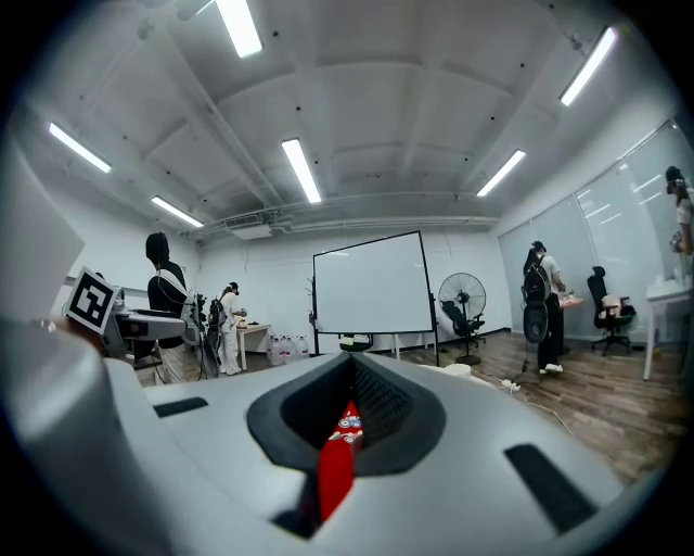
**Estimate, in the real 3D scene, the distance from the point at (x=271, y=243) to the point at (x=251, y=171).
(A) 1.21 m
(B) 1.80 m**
B

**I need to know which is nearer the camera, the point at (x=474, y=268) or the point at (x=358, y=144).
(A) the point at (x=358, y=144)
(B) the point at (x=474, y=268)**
A

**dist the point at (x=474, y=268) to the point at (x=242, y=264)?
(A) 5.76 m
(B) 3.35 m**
A

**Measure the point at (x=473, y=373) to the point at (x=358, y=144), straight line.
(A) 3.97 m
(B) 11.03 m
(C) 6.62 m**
A

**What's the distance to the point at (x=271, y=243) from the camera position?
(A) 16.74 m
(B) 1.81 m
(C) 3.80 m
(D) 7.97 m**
C

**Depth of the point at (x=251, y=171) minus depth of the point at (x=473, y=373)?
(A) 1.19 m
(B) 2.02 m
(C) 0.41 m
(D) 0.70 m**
D

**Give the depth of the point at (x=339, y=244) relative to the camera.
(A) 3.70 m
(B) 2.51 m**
A

